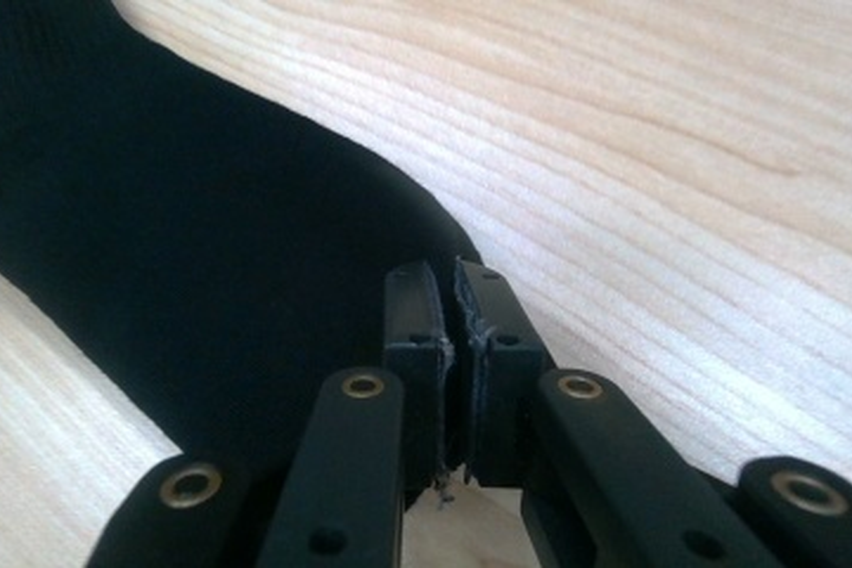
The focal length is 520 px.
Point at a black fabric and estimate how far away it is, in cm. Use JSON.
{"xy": [192, 223], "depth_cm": 14.5}
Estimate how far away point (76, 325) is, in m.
0.132
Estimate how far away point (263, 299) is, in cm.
12.8
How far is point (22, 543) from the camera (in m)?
0.125
